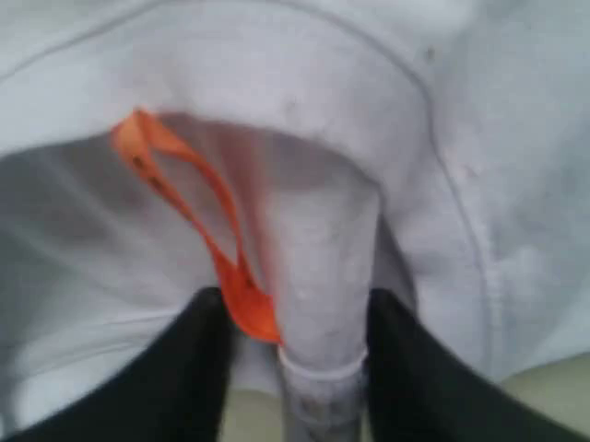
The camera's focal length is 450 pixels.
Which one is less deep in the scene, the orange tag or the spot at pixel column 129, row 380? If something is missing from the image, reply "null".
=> The spot at pixel column 129, row 380.
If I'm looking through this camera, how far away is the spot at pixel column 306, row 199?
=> 9.1 cm.
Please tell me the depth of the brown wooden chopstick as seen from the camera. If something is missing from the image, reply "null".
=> null
